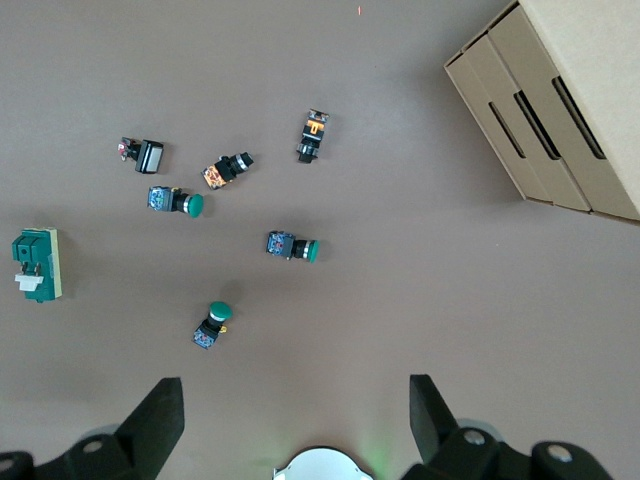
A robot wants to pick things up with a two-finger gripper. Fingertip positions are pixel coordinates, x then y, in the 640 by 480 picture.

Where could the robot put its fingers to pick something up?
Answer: [[177, 216], [180, 182]]

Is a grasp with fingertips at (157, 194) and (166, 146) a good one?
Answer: No

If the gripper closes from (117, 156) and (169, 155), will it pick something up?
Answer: Yes

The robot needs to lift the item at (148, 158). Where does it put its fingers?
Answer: [[138, 176], [143, 137]]

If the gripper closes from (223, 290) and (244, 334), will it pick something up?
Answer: No

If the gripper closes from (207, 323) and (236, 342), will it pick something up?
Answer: No

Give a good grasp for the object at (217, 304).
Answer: [[201, 313], [231, 331]]

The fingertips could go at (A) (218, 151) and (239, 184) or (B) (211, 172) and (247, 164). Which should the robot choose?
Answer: A

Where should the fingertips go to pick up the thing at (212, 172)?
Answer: [[218, 152], [240, 183]]

